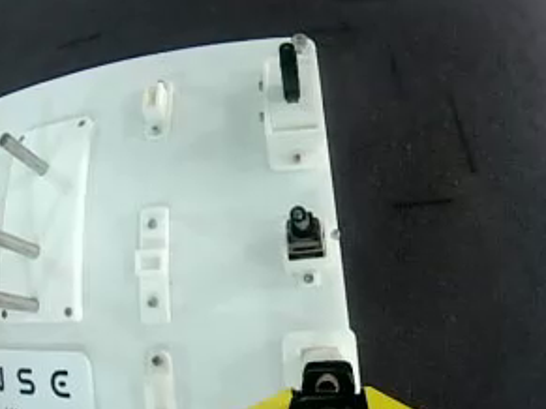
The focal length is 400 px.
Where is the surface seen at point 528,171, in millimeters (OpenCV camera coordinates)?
(154, -24, 207)

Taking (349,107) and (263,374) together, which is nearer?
(263,374)

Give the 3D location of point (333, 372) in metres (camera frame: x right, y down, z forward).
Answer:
(0.017, 0.049, 0.108)

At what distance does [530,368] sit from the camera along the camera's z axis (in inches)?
6.69

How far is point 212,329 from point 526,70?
0.266m

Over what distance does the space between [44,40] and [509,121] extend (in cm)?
35.8

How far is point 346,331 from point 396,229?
0.198 feet

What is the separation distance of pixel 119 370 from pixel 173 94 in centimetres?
15.7

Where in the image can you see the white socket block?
[316,348]

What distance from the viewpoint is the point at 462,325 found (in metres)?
0.182

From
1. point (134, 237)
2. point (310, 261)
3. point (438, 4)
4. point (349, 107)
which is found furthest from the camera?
point (438, 4)

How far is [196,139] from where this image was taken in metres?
0.217

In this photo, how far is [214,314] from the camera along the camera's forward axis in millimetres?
187

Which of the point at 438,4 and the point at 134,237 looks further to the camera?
the point at 438,4

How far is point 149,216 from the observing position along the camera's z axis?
0.203 meters

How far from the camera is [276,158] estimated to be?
206 millimetres

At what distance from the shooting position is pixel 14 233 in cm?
20.4

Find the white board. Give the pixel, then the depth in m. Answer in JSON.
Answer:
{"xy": [220, 188], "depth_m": 0.207}

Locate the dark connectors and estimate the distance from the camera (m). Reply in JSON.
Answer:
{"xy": [303, 235], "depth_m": 0.174}

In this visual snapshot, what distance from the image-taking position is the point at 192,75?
0.763ft
